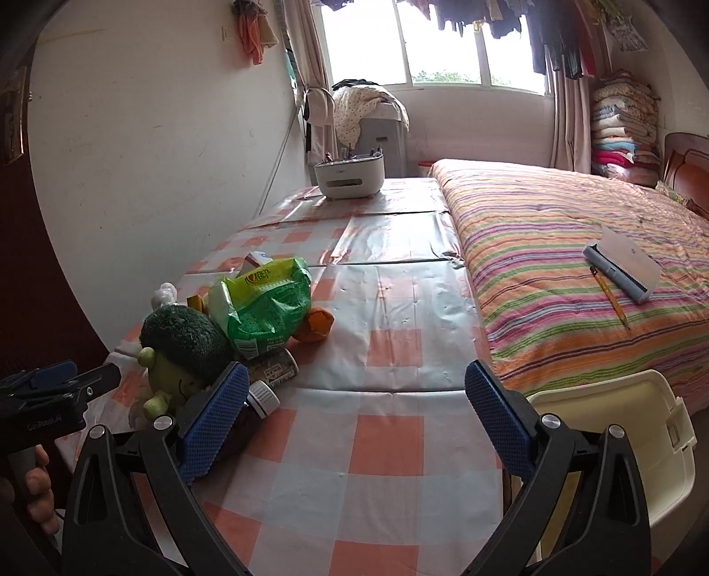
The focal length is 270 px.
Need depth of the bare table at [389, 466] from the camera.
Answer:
Roughly 18 centimeters
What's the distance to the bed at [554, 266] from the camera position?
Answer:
Roughly 35 centimeters
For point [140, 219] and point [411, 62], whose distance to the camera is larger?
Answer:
Point [411, 62]
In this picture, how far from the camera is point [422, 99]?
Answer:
Roughly 203 centimeters
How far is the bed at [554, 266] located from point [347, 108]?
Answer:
Roughly 192 centimeters
